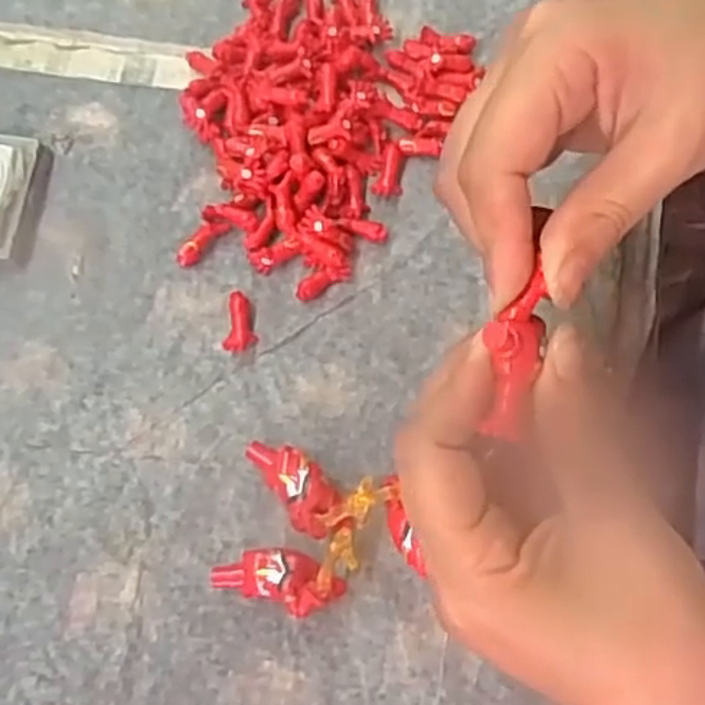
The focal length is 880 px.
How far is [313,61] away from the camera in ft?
1.118

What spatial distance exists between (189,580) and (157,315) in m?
0.096

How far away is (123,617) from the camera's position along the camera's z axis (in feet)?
0.982

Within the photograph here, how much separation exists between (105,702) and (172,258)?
0.156 metres

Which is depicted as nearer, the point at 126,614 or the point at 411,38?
the point at 126,614

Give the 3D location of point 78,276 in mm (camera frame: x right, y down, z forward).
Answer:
(-103, -29, 331)

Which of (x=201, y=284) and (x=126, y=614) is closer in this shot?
(x=126, y=614)

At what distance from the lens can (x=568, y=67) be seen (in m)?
0.213

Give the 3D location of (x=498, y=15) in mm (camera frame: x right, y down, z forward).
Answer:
(60, -140, 358)

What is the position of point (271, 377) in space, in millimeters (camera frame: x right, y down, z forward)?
(-29, 9, 321)

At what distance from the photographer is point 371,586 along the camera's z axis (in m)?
0.300

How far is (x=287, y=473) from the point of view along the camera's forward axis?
11.76 inches

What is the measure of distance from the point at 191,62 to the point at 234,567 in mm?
197

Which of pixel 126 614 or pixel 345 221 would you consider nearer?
pixel 126 614

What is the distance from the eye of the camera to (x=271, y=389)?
1.050 ft

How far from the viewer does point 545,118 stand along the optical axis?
21.5cm

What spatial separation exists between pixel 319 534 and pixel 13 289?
0.483ft

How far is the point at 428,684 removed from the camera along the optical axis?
29.2 centimetres

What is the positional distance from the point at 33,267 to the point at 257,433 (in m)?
0.107

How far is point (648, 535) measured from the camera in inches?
8.69

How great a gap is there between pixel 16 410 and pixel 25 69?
0.141m
